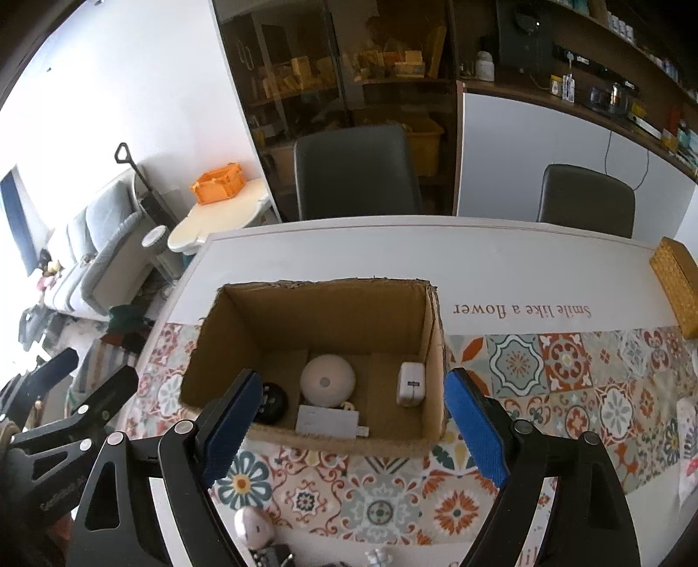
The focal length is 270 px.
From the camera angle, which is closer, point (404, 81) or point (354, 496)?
point (354, 496)

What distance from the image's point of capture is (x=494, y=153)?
0.761 m

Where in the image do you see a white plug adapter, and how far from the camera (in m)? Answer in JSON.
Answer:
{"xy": [410, 384], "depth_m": 0.281}

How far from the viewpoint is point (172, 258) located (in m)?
1.333

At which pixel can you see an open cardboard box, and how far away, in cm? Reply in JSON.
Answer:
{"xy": [323, 301], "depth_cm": 28.4}

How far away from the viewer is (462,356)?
0.349 meters

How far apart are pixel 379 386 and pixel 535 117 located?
0.988 m

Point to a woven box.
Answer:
(676, 286)

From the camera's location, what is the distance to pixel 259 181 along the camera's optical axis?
4.601 ft

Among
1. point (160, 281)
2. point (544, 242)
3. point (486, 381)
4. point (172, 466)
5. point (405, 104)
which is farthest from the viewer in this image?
point (160, 281)

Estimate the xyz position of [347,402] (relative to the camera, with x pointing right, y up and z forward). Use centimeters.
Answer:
(-0.8, -12.7, 31.9)

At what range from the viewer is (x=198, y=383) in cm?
22.9

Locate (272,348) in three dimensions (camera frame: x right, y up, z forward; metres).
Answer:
(-0.117, -0.069, 0.373)

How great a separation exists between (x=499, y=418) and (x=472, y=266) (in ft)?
1.377

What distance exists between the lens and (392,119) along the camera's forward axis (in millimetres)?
915

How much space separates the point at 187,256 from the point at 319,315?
1.318 m

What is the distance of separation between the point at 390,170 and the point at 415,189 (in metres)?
0.102

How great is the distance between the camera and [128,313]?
45.6 cm

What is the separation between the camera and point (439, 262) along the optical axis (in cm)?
46.6

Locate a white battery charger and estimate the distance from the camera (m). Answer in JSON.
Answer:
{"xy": [327, 422], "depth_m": 0.297}

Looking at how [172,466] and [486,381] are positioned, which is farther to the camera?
[486,381]
